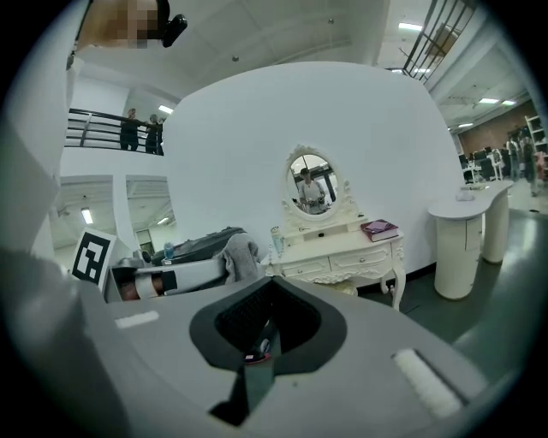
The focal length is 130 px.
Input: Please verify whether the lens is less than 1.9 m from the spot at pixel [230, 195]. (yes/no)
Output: Yes.
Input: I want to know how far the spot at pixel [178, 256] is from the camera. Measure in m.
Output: 0.694
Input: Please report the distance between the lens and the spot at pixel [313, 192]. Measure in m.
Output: 1.167
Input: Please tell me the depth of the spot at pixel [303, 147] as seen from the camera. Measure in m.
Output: 1.070
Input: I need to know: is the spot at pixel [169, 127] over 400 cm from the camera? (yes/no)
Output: No.
